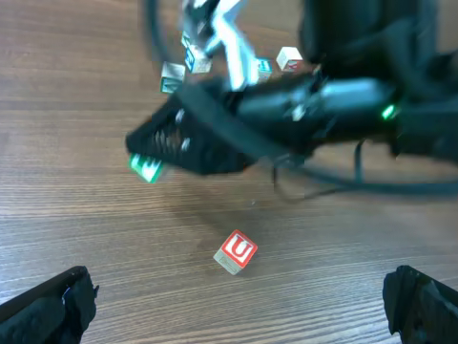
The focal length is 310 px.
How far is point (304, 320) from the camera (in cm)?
32.5
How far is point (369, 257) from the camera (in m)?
0.396
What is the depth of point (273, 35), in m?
0.587
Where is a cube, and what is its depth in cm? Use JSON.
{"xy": [236, 252], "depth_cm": 30.8}
